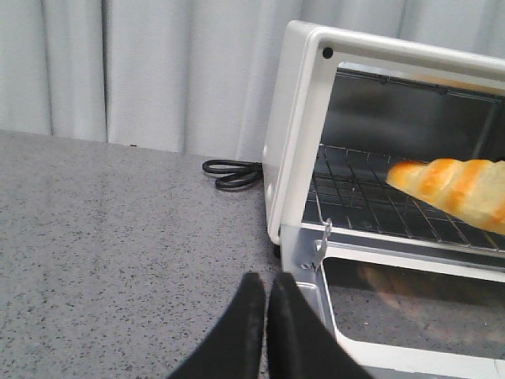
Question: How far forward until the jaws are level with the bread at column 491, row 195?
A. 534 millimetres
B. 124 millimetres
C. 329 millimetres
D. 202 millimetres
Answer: D. 202 millimetres

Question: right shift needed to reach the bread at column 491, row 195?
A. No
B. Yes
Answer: B. Yes

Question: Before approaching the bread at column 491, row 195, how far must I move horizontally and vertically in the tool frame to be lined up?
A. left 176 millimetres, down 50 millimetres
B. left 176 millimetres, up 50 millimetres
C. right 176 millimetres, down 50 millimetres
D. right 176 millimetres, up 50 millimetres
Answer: C. right 176 millimetres, down 50 millimetres

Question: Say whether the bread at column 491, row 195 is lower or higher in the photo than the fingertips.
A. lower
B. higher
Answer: B. higher

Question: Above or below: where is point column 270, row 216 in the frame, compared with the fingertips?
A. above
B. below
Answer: A. above

